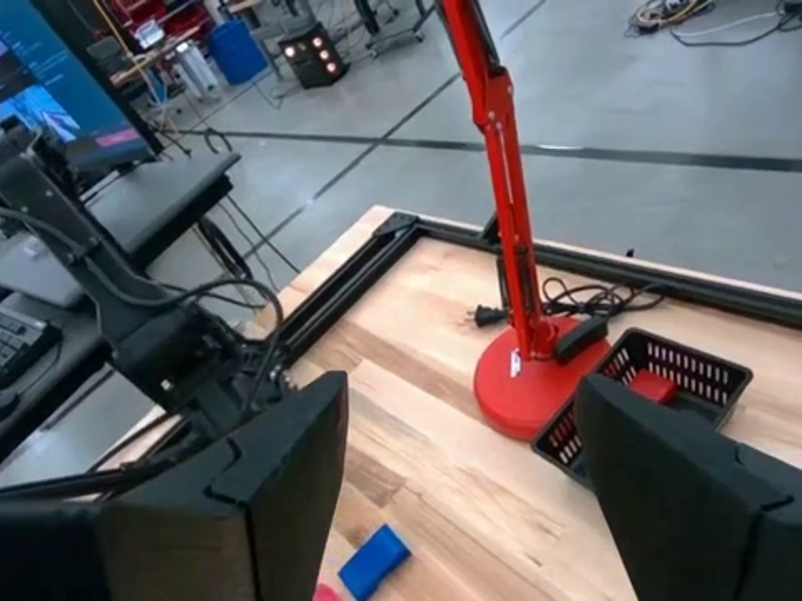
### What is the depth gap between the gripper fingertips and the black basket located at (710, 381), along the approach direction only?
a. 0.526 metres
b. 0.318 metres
b

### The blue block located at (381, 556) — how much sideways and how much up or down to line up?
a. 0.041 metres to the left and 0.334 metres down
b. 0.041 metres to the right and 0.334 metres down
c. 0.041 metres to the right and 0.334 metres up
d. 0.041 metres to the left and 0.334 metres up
a

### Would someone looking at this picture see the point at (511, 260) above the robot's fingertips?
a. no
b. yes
b

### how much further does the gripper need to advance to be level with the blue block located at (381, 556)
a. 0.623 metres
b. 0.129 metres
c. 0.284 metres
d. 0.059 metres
c

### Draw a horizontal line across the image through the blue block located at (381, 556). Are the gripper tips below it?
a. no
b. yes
a

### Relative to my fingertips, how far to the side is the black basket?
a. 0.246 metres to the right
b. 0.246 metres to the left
a

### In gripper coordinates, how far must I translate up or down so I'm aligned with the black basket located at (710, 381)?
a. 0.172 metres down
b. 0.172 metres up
a

